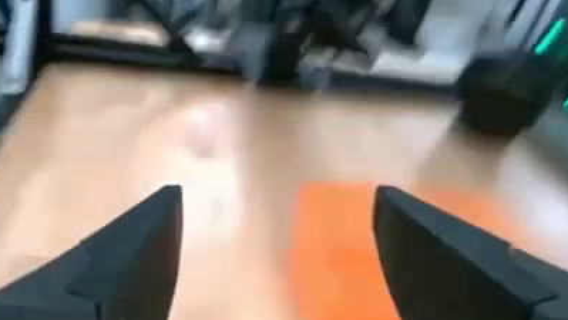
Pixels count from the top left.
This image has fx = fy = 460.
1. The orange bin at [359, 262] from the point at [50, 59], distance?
0.515 m
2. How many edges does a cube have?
A cube has twelve edges.
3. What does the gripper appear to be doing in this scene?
It seems to be moving over a tabletop with its jaws open, perhaps to pick something up or put it down.
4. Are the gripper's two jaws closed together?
No, they are apart.
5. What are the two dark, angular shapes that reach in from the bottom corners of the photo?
They are the jaws of the gripper.
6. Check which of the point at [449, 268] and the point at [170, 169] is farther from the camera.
the point at [170, 169]
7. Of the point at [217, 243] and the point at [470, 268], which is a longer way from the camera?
the point at [217, 243]
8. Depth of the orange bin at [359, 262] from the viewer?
0.451 m
